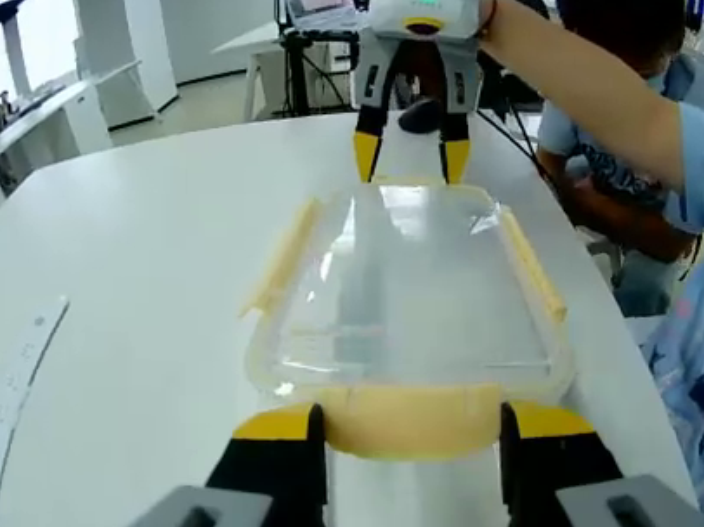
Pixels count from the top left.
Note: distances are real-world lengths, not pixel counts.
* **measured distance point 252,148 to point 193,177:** 10.8 cm
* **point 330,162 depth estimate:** 48.5 cm
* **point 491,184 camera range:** 40.4 cm
